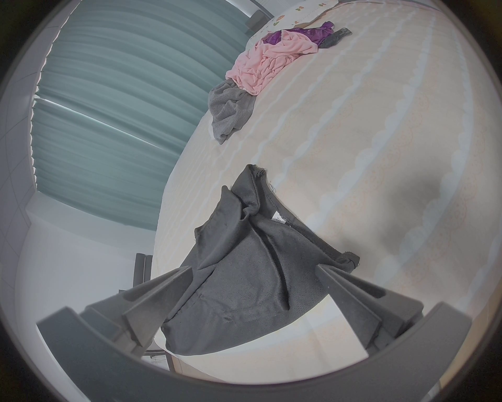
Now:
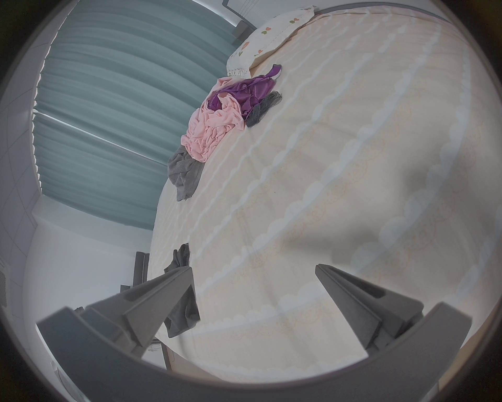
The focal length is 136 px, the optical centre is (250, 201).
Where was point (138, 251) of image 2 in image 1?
[138, 252]
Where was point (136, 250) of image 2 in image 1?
[136, 251]
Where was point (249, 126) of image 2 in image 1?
[326, 48]
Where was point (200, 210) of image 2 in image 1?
[278, 114]
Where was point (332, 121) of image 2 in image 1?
out of view
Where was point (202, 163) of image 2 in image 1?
[254, 96]
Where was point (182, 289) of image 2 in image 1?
on the gripper
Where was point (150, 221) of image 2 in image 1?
[151, 219]
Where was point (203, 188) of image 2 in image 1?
[270, 103]
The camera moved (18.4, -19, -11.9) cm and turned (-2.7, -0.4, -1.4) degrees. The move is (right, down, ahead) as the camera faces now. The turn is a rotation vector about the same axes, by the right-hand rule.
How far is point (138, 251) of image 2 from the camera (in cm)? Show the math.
Same point in image 1: (138, 252)
Lens distortion: too large to triangulate
Depth by eye ≈ 194.6 cm
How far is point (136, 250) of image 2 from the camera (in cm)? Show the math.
Same point in image 1: (136, 251)
Lens distortion: too large to triangulate
Depth by eye ≈ 191.8 cm
